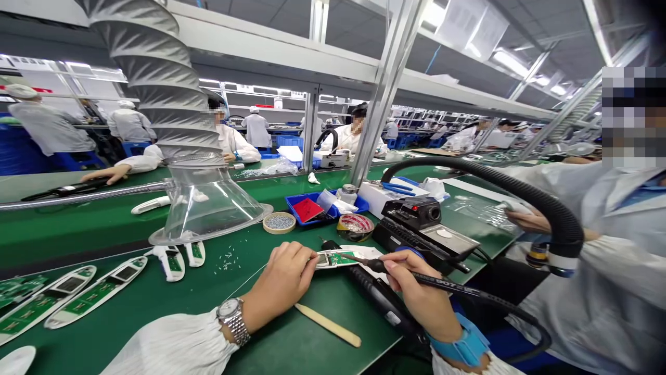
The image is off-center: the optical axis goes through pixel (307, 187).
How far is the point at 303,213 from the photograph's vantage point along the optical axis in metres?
0.431

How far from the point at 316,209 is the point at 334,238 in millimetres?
103

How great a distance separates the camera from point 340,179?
39.83 inches

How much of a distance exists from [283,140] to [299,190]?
289.5cm

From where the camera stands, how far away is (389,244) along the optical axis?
0.360 meters

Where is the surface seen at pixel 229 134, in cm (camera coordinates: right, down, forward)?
(-48.3, -43.9, 100.9)

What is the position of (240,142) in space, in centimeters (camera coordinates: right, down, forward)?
(-42.3, -38.5, 103.5)

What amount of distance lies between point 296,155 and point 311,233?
724 millimetres

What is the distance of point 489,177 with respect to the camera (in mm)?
301

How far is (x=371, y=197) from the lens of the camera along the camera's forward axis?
49.7 cm

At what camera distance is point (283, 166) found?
0.842m

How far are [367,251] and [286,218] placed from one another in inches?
8.86

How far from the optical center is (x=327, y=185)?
41.04 inches

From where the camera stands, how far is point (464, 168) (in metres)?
0.326

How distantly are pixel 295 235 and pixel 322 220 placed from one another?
0.085m

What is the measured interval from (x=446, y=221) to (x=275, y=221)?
0.559 metres

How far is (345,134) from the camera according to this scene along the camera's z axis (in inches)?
52.87

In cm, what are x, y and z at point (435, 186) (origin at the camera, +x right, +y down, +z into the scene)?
(40.9, -0.7, 51.7)
